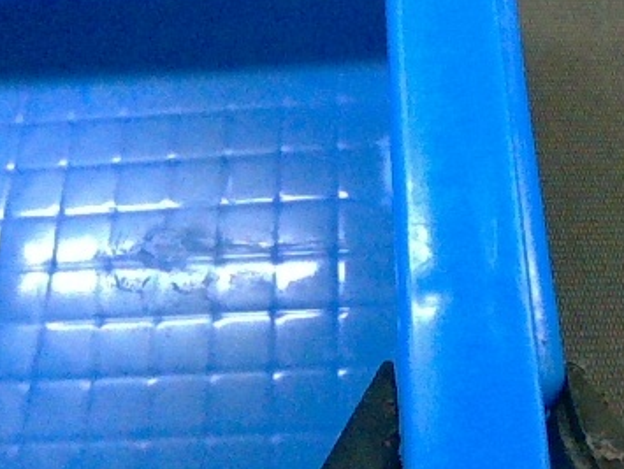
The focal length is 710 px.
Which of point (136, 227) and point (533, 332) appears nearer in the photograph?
point (533, 332)

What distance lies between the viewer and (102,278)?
0.875 ft

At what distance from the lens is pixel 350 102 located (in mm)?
274

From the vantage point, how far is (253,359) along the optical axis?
0.24 metres

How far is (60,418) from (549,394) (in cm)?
21.3

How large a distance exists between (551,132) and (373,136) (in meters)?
0.07

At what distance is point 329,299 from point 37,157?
13.4cm

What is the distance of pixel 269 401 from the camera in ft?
0.78

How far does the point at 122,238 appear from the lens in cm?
27.2

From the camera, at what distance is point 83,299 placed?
0.27 metres

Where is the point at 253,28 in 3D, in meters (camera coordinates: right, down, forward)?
(-0.023, -0.084, 0.291)

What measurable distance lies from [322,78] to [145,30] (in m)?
0.08

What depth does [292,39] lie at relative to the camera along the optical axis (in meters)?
0.29

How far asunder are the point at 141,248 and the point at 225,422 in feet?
0.24

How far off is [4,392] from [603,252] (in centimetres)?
21.6

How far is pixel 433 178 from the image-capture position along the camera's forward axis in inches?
3.14

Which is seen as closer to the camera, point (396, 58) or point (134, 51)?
point (396, 58)

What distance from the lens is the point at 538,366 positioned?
0.235 feet

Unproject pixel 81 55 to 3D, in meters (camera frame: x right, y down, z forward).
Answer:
(-0.095, -0.075, 0.305)

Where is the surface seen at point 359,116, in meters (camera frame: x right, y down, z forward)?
(0.019, -0.046, 0.271)

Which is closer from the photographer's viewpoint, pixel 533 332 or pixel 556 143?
pixel 533 332
